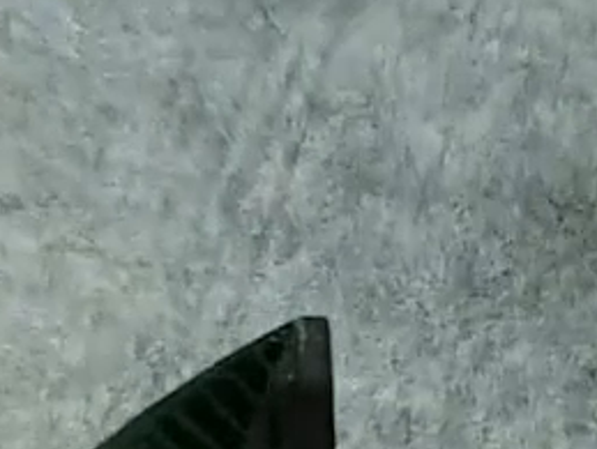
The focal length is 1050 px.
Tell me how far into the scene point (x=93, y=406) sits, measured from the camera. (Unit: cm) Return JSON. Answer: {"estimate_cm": 19.8}
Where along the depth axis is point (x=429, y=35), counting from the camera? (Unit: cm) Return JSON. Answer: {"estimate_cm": 17.6}
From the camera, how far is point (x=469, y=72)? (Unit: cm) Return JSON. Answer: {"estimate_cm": 17.7}
